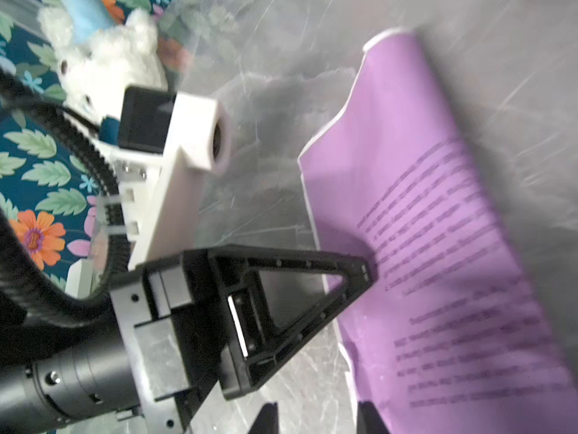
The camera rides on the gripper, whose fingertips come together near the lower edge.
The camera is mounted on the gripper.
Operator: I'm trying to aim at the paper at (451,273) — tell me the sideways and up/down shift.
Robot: right by 6.1cm, then up by 2.1cm
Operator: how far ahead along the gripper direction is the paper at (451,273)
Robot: 4.8cm
